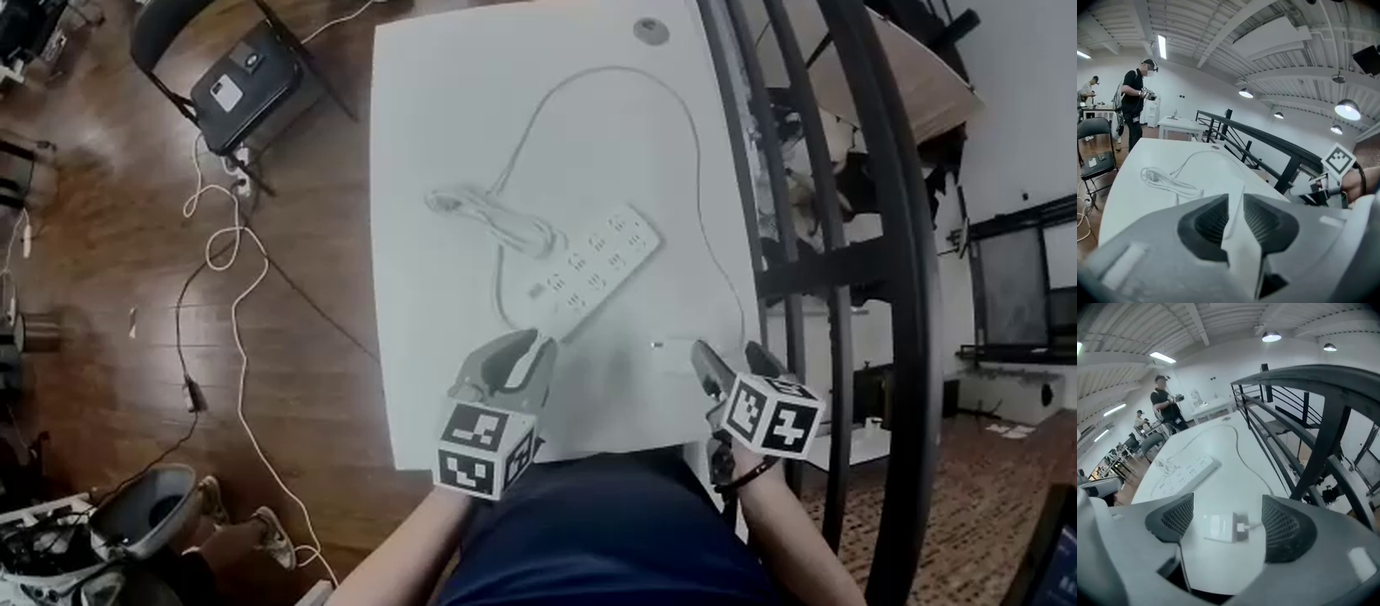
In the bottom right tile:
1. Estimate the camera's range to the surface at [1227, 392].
Roughly 311.1cm from the viewpoint.
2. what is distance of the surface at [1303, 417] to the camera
Its depth is about 246.5cm.
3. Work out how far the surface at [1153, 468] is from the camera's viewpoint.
Estimated at 40.4cm.
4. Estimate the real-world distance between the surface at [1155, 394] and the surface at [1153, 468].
~144.0cm
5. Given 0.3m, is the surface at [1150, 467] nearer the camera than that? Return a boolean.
false
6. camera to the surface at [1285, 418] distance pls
It's roughly 36.7cm from the lens.
